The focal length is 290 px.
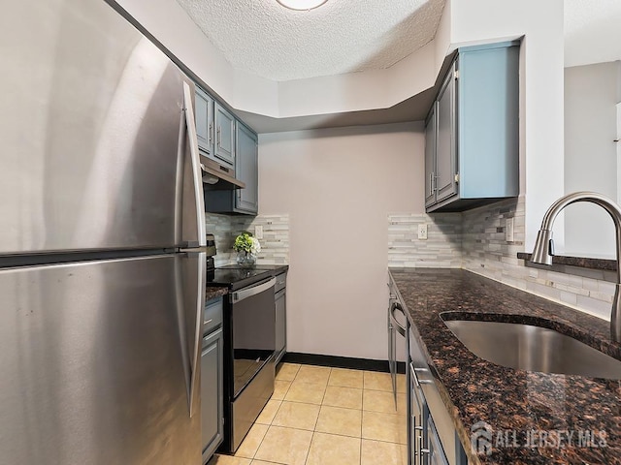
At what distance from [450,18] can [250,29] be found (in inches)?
44.6

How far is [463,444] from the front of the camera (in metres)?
0.42

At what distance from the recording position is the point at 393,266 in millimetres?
2527

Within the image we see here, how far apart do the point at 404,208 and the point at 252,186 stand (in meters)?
1.39

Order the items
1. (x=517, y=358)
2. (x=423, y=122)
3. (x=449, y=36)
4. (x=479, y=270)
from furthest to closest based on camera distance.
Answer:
(x=423, y=122) → (x=479, y=270) → (x=449, y=36) → (x=517, y=358)

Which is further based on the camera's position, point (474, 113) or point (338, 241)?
point (338, 241)

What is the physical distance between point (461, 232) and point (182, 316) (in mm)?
2334

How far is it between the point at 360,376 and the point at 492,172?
1872 millimetres

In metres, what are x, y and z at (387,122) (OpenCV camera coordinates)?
(0.68, -0.97, 2.53)

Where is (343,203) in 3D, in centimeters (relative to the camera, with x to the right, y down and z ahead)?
(31, -26, 263)

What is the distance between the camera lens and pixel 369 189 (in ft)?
8.50

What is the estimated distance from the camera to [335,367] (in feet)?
8.50

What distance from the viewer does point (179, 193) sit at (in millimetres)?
820

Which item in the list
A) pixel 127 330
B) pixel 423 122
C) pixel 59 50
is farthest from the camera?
pixel 423 122

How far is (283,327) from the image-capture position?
8.64 ft

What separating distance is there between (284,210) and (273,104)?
93 cm

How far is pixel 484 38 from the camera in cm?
146

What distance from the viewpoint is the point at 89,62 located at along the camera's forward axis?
0.57 meters

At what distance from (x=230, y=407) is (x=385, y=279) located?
1.57 meters

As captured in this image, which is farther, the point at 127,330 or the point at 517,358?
the point at 517,358

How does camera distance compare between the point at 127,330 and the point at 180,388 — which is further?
the point at 180,388

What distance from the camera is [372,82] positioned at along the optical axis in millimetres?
2238

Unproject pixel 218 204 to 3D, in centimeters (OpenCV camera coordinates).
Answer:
(-75, -23, 235)
